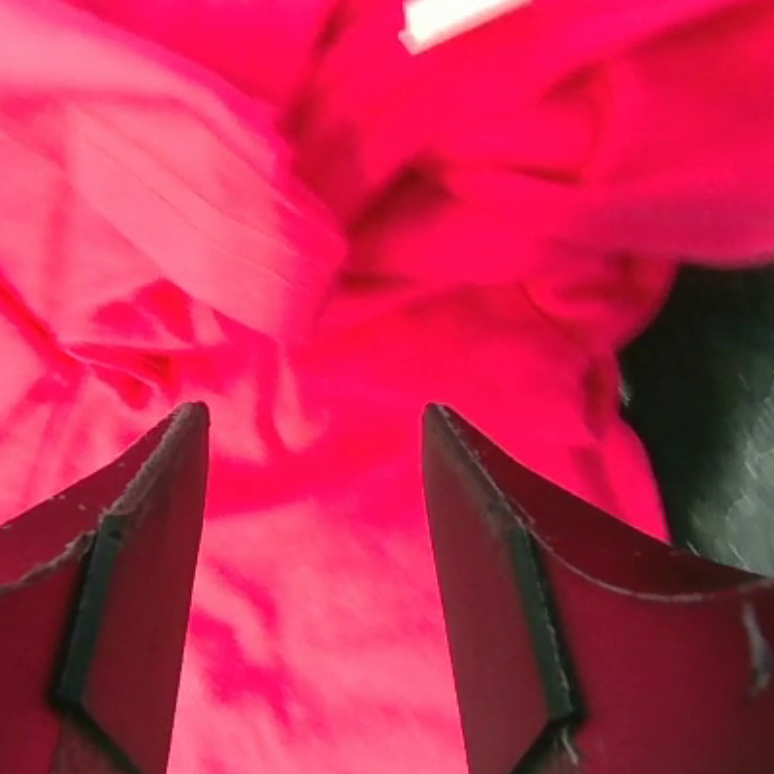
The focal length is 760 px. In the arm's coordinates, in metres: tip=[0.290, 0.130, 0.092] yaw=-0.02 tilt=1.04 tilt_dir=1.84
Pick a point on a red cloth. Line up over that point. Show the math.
Red cloth: pixel (105, 177)
Going straight down, the gripper lands at: (397, 419)
Offset right in the picture: about -0.074 m
Offset up in the picture: about 0.066 m
Picture right, in the arm's axes = (cos(yaw), sin(yaw)) = (cos(-0.02), sin(-0.02)) = (1.000, -0.020)
Picture up, in the arm's axes = (-sin(yaw), cos(yaw)) = (0.020, 1.000)
Move = offset right * picture right + offset up * picture up = -0.074 * (1.000, -0.020) + 0.066 * (0.020, 1.000) = (-0.073, 0.067) m
Goal = tip + move = (0.290, 0.130) + (-0.073, 0.067) = (0.217, 0.197) m
Length of the move = sqrt((-0.073)^2 + 0.067^2) = 0.099 m
Lined up already (within 0.02 m)? 0.099 >= 0.02, so no
